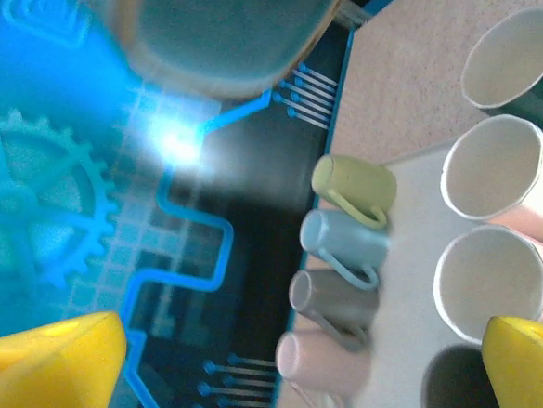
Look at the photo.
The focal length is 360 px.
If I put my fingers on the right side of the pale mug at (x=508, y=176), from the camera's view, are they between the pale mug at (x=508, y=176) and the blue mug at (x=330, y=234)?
no
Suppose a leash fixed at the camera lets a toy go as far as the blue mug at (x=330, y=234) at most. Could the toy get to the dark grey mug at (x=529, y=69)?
yes
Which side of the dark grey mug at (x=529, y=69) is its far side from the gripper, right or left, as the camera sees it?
right
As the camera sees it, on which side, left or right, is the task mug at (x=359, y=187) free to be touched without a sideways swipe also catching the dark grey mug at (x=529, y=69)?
left
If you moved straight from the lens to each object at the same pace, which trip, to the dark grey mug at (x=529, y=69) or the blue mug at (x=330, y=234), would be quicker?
the dark grey mug
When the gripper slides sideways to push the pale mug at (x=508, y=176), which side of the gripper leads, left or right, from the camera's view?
right
